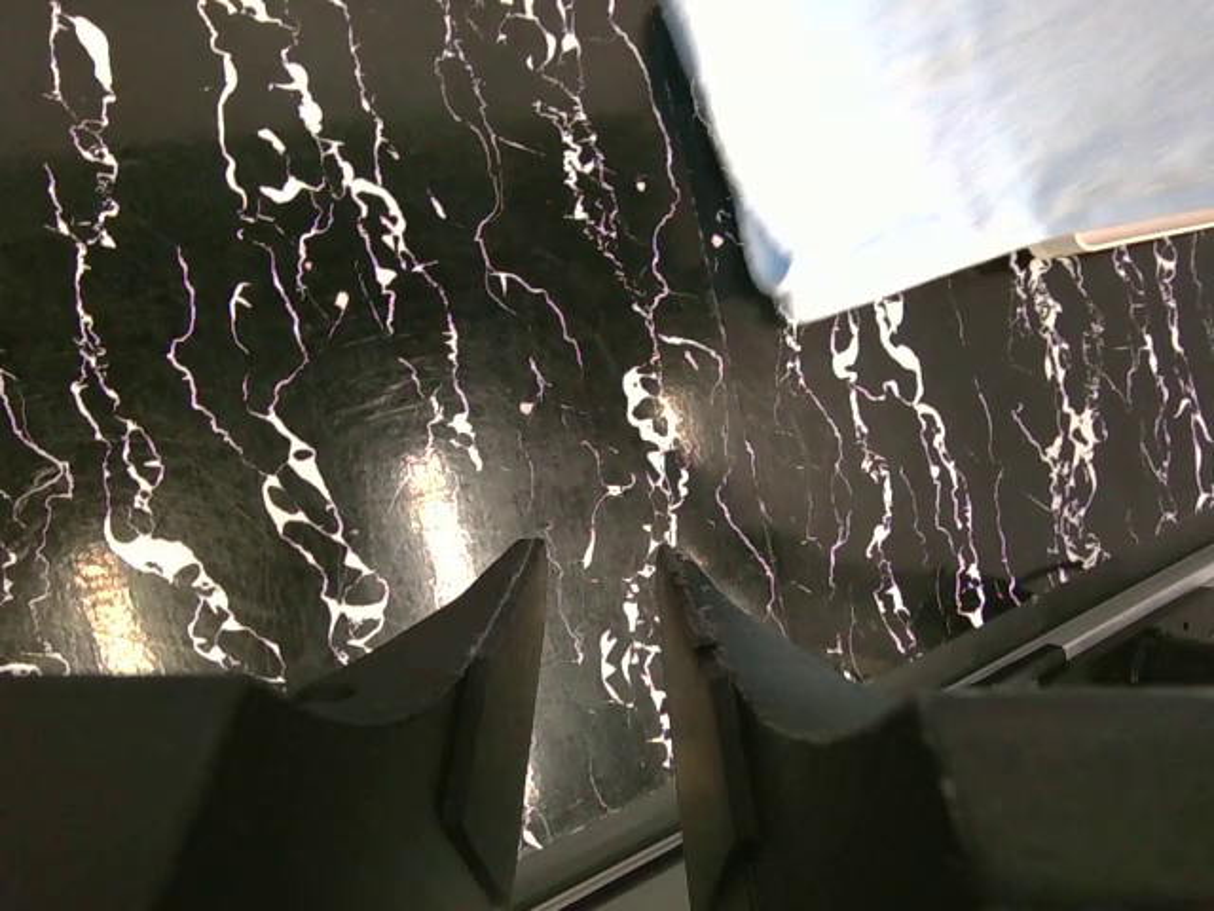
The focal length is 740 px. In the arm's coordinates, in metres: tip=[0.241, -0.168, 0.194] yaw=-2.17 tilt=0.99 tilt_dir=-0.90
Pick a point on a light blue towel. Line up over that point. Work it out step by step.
Light blue towel: at (907, 141)
Where the gripper would land: (423, 526)
Gap right in the image ~ 0.238 m
Gap up in the image ~ 0.203 m
Image right, in the arm's axes = (cos(yaw), sin(yaw)) = (cos(-2.17), sin(-2.17)) = (-0.564, -0.826)
Image up, in the arm's axes = (-sin(yaw), cos(yaw)) = (0.826, -0.564)
Move = gap right * image right + gap up * image up = 0.238 * (-0.564, -0.826) + 0.203 * (0.826, -0.564) = (0.033, -0.311) m
Goal = tip + move = (0.241, -0.168) + (0.033, -0.311) = (0.274, -0.479) m
Distance to move = sqrt(0.033**2 + (-0.311)**2) = 0.313 m
Lined up already (within 0.02 m)? 0.313 >= 0.02, so no
